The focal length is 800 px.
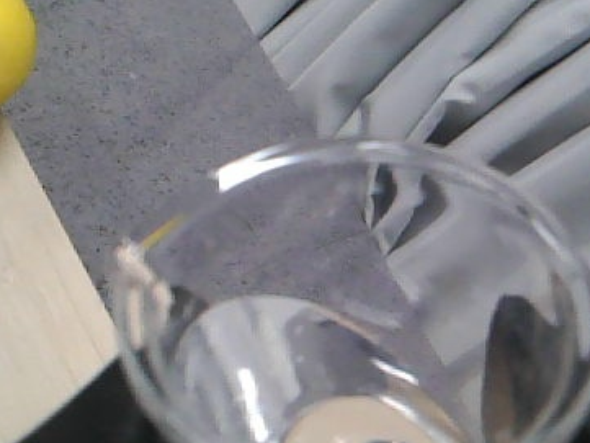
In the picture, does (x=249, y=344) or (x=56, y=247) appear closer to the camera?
(x=249, y=344)

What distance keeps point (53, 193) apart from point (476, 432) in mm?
363

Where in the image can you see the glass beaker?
(362, 353)

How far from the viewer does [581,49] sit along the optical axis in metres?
0.576

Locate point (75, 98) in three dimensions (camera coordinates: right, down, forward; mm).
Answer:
(-135, -76, 504)

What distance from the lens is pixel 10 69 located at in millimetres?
362

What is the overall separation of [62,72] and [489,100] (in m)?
0.316

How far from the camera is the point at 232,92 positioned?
65.1 cm

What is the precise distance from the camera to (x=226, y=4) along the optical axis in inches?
28.83

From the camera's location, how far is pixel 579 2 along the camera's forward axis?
0.565 meters

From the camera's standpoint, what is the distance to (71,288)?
0.395 meters

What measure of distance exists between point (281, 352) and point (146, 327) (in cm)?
4.3

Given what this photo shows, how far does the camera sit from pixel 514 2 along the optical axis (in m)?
0.586

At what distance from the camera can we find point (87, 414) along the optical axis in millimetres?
87

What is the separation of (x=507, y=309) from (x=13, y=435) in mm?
280

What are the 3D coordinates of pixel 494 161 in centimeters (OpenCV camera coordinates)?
(15.9, -4.8, 62.6)

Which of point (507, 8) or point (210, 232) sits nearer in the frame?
point (210, 232)

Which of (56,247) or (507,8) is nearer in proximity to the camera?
(56,247)
